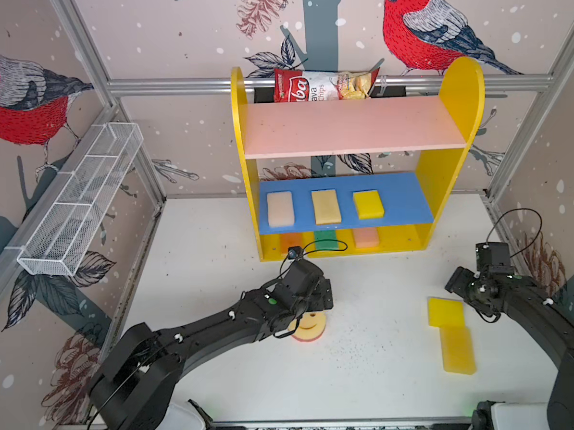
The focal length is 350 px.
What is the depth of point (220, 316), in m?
0.549
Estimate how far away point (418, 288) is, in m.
1.001
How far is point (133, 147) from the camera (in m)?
0.946
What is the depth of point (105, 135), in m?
0.908
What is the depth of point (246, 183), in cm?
81.0
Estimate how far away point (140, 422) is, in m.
0.429
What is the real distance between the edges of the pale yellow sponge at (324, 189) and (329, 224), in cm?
11.2
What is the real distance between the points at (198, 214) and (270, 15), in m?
0.658
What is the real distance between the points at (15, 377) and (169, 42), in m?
0.809
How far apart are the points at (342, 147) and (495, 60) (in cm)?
52.5
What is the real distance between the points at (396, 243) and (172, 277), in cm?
67.7
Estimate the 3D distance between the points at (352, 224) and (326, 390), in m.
0.432
